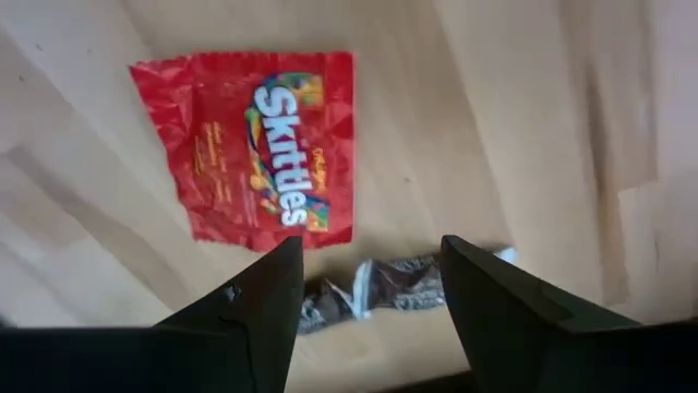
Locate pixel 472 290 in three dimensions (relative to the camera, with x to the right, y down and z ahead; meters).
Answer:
(0.030, 0.023, 0.085)

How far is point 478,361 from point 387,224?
3.37 inches

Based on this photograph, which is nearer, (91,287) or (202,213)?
(202,213)

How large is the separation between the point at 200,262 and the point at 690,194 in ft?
0.747

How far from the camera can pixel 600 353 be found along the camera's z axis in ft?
0.164

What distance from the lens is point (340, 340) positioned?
211mm

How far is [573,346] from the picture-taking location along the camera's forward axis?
55 mm

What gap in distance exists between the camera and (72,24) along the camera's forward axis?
127mm

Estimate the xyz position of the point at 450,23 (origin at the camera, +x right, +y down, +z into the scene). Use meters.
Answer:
(0.035, -0.058, 0.120)

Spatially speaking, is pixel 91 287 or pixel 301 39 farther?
pixel 91 287

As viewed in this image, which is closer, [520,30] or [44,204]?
[520,30]

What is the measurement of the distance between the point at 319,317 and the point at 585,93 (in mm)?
149

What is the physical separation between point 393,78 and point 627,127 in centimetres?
9.2

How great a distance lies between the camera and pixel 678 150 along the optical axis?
0.450ft

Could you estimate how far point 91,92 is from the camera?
0.141 metres

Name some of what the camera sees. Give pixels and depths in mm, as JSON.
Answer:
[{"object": "shiny red packet", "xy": [256, 147], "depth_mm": 132}, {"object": "dark brown mini bar", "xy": [381, 285], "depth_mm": 161}]

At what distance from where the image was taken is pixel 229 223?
15.5 centimetres

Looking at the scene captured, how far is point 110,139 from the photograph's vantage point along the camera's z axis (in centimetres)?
15.1
